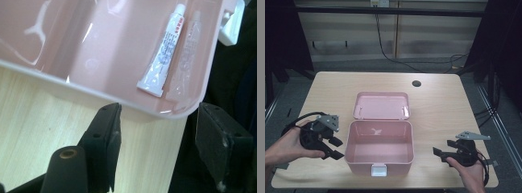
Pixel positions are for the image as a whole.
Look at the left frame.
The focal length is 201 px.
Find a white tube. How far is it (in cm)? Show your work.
Location: (162, 53)
Endpoints: (148, 91), (183, 20)
Apparent size = √((183 - 148)² + (91 - 20)²) = 79 px
Real size ≈ 10.7 cm
Depth = focal length · real size / apparent size = 201 · 10.7 / 79 = 27.2 cm
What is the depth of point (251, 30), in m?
0.359
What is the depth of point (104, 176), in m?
0.075
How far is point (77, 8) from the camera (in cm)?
26.3
